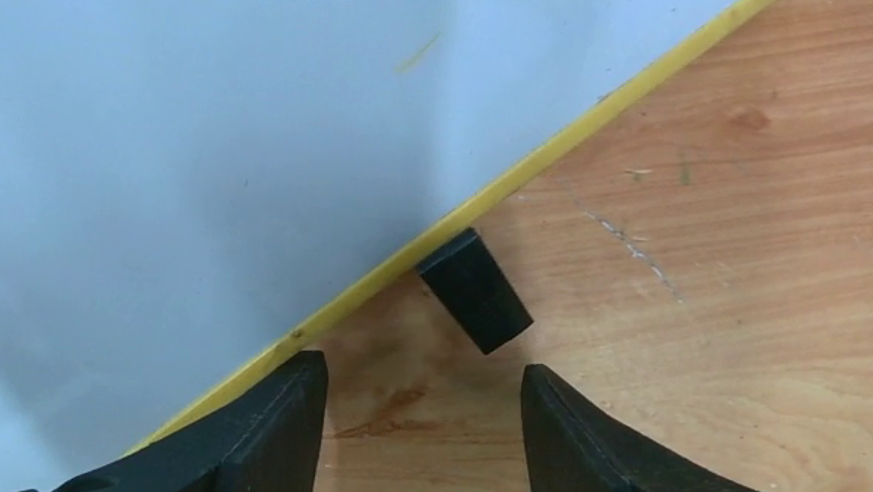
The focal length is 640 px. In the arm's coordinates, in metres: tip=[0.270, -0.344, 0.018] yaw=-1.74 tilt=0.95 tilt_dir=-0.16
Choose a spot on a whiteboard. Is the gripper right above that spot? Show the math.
Whiteboard: pixel (134, 131)
Where the gripper would land: (422, 375)
Error right in the picture ≈ -0.071 m
Error up in the picture ≈ 0.057 m
Picture right, in the arm's axes = (cos(yaw), sin(yaw)) = (cos(-1.74), sin(-1.74)) = (-0.168, -0.986)
Picture up, in the arm's axes = (-sin(yaw), cos(yaw)) = (0.986, -0.168)
Move = error right * picture right + error up * picture up = -0.071 * (-0.168, -0.986) + 0.057 * (0.986, -0.168) = (0.068, 0.060) m
Goal = tip + move = (0.270, -0.344) + (0.068, 0.060) = (0.338, -0.284) m
Length of the move = sqrt(0.068^2 + 0.060^2) = 0.091 m
Lined up (within 0.02 m)? 0.091 >= 0.02, so no
